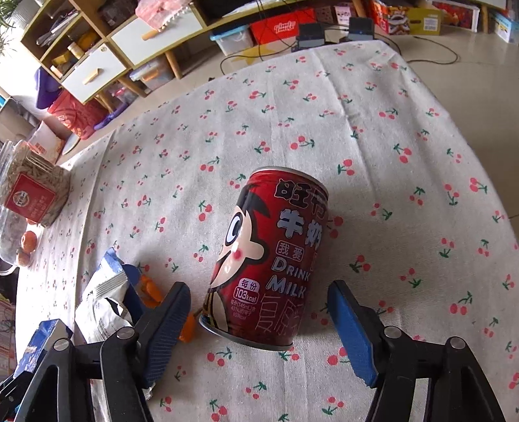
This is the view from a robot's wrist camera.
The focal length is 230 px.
Tell me if the red milk can would slide into a 3.1 cm opening without touching the sides. Yes or no?
Answer:
No
Checking: how far is the red milk can from my camera right now, in cm? A rough figure will do. Digits only.
Answer:
10
